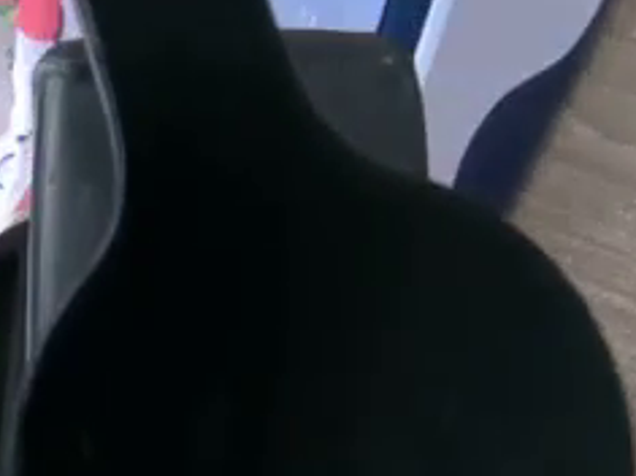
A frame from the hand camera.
Q1. Depth-wise, the spot at 355,347 or the spot at 537,104: which comes first? Answer in JSON.
A1. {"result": "spot at 355,347"}

Q2. How far are the spot at 355,347 and the spot at 629,271 from each other, in cm? Answer in JSON.
A2. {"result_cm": 17.5}

Q3. Find the distance between the spot at 526,179 and the camera. [cm] Answer in JSON.
A3. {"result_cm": 23.2}

Q4. How far off is the spot at 558,66 from whoever took this picture, in cm? Answer in JSON.
A4. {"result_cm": 22.1}

